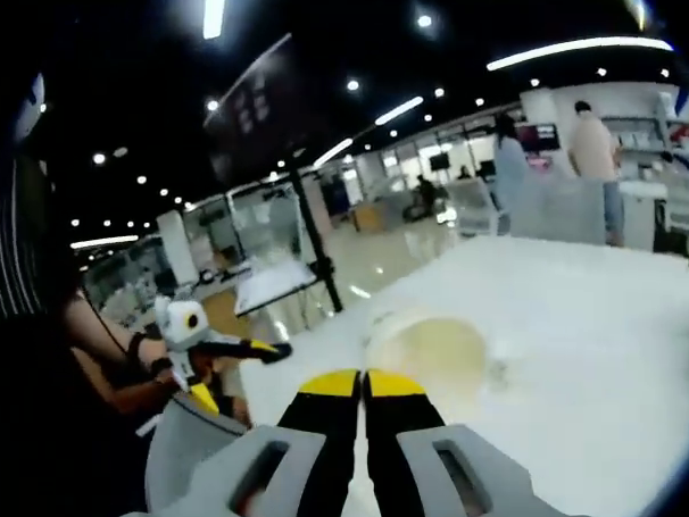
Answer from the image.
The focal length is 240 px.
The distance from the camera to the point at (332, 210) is 604.3 cm.
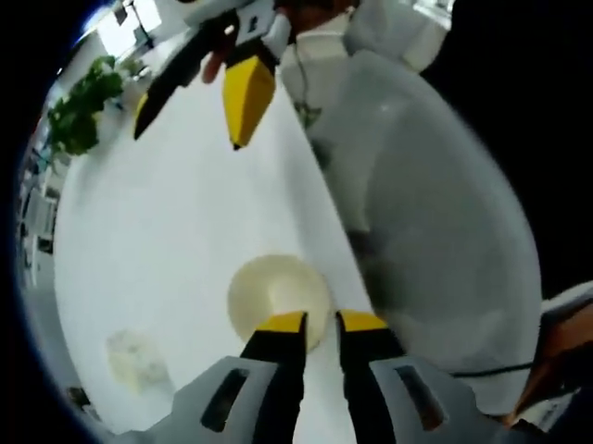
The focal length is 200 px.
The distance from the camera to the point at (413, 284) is 20.1 cm.
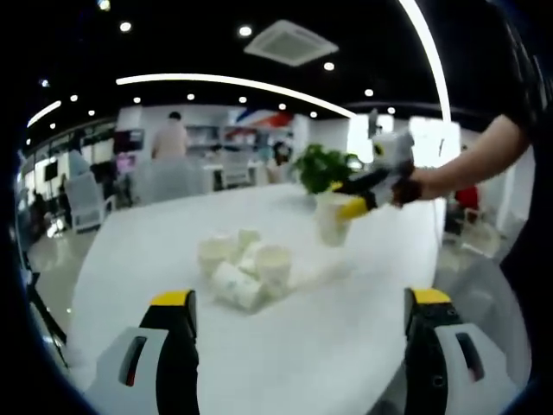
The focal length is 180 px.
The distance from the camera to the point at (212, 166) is 275.8 cm.
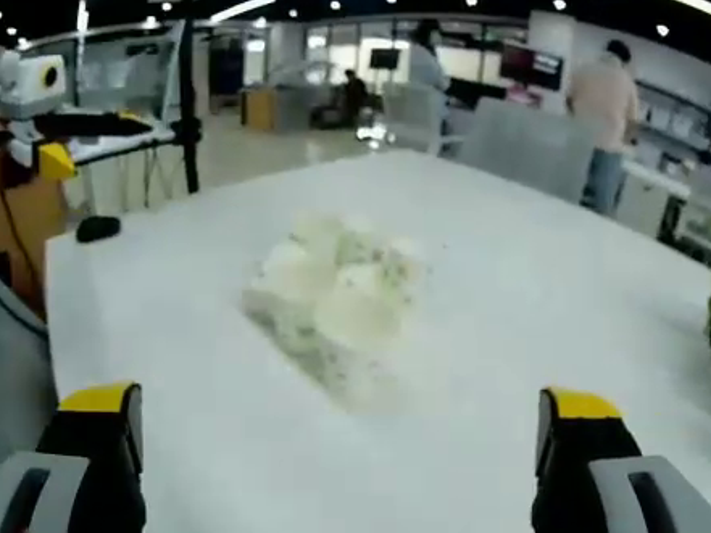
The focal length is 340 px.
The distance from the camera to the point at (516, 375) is 33.7 cm.
